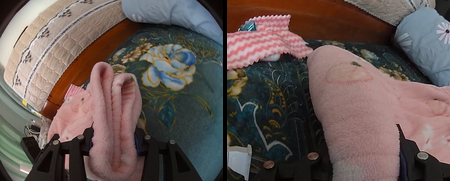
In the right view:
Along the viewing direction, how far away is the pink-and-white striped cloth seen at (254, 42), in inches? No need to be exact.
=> The distance between the lens and the pink-and-white striped cloth seen at (254, 42) is 8 in.
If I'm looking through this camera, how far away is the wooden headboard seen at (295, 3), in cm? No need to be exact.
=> In this image, the depth of the wooden headboard seen at (295, 3) is roughly 29 cm.
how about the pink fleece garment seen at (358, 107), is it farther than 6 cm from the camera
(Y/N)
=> Y
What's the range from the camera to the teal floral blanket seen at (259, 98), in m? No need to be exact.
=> Measured from the camera, the teal floral blanket seen at (259, 98) is 0.17 m away.
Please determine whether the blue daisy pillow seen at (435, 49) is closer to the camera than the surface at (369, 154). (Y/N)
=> N
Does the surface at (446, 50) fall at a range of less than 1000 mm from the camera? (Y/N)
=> Y
